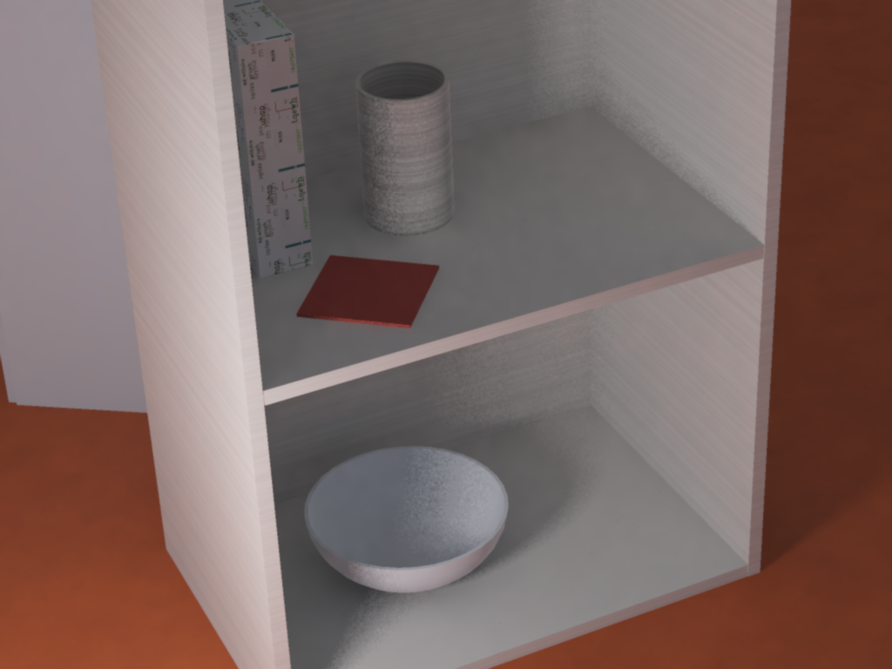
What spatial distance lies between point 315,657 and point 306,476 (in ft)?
0.680

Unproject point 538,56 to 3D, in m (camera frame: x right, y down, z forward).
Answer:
(0.073, -0.219, 1.660)

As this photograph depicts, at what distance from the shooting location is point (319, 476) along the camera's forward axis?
5.792 ft

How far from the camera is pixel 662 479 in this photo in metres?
1.767

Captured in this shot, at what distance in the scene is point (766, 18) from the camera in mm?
1426

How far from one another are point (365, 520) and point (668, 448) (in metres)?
0.257

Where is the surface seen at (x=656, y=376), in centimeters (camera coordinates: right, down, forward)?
(17.2, 3.5, 172.8)

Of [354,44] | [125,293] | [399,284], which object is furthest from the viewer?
[125,293]

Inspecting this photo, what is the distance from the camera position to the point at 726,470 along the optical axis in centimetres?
165.9

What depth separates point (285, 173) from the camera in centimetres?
146.3

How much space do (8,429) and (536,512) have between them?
0.492 metres

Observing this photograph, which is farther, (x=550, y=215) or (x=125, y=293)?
(x=125, y=293)

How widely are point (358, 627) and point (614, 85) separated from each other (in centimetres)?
46.6

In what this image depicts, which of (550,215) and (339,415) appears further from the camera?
(339,415)

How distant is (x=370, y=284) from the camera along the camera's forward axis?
1480mm

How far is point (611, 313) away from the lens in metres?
1.775

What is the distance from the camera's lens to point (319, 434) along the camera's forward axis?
1744mm

